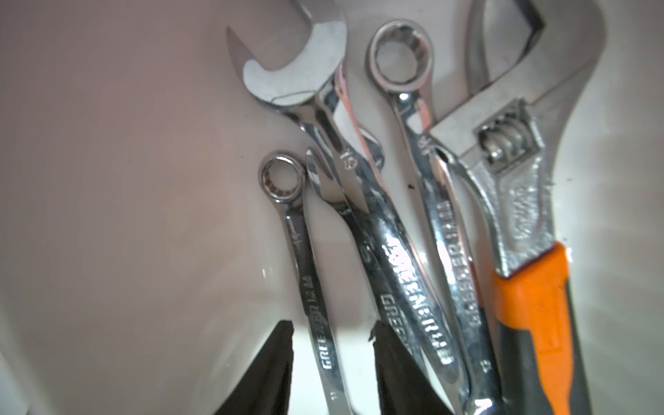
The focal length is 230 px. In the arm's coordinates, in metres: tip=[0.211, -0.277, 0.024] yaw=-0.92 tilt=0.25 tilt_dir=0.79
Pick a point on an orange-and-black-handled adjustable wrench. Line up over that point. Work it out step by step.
Orange-and-black-handled adjustable wrench: pixel (501, 133)
Going straight down, the gripper lands at: (333, 317)
Offset right in the picture ≈ 0.054 m
Offset up in the picture ≈ 0.074 m
Picture right, in the arm's axes = (cos(yaw), sin(yaw)) = (cos(-0.92), sin(-0.92)) = (0.606, -0.796)
Picture up, in the arm's axes = (-sin(yaw), cos(yaw)) = (0.796, 0.606)
Move = offset right × picture right + offset up × picture up = 0.054 × (0.606, -0.796) + 0.074 × (0.796, 0.606) = (0.092, 0.002) m
Target = tip + move = (0.211, -0.277) + (0.092, 0.002) = (0.303, -0.275) m
Distance to move = √(0.092² + 0.002²) = 0.092 m
Lined up already (within 0.02 m)? 0.092 ≥ 0.02, so no
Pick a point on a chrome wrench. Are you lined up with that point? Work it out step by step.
Chrome wrench: pixel (321, 87)
Going straight down, the gripper lands at: (333, 317)
Offset right in the picture ≈ -0.003 m
Offset up in the picture ≈ 0.088 m
Picture right, in the arm's axes = (cos(yaw), sin(yaw)) = (cos(-0.92), sin(-0.92)) = (0.606, -0.796)
Picture up, in the arm's axes = (-sin(yaw), cos(yaw)) = (0.796, 0.606)
Move = offset right × picture right + offset up × picture up = -0.003 × (0.606, -0.796) + 0.088 × (0.796, 0.606) = (0.068, 0.056) m
Target = tip + move = (0.211, -0.277) + (0.068, 0.056) = (0.279, -0.221) m
Distance to move = √(0.068² + 0.056²) = 0.088 m
Lined up (within 0.02 m)? 0.088 ≥ 0.02, so no
